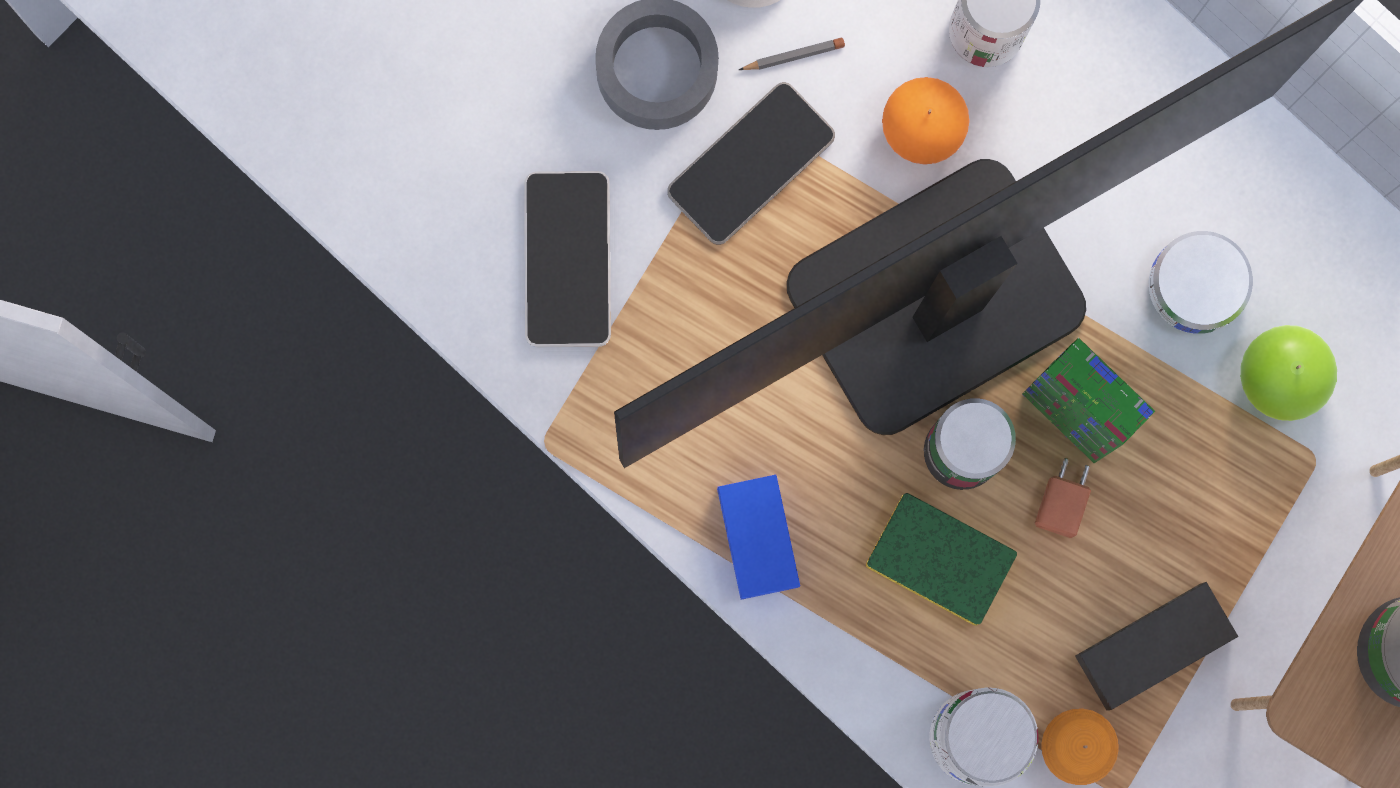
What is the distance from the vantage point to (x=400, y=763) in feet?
11.895

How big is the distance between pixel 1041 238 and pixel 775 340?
52.1 cm

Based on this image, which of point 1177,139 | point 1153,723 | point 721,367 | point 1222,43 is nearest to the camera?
point 721,367

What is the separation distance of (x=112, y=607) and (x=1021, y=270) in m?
1.307

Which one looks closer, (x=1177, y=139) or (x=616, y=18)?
(x=1177, y=139)

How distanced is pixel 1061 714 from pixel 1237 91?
56.4cm

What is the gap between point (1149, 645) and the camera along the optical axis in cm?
273.3

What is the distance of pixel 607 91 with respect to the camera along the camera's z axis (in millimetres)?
2765

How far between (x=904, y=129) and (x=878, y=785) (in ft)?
3.607

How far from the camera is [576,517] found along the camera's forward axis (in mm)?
3658

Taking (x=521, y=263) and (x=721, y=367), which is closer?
(x=721, y=367)

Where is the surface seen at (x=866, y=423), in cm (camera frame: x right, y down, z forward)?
(14.2, 2.5, 277.3)

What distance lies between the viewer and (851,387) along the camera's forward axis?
2.776 m

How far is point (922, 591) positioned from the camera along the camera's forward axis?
2742 millimetres

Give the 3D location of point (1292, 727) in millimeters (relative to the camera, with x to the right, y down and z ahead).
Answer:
(458, 258, 2521)

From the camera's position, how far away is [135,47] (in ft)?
9.225

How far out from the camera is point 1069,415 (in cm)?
269.2
